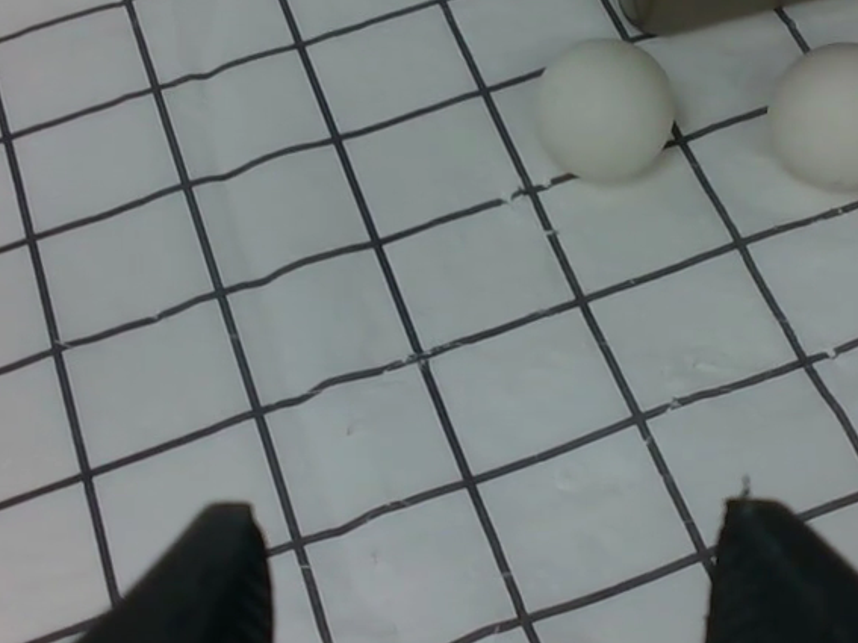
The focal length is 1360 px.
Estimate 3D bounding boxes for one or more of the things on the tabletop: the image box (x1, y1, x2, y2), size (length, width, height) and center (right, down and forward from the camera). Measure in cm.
- white ball: [537, 39, 675, 183], [3.6, 2.8, 3.5], [5.0, -5.7, 39.0] cm

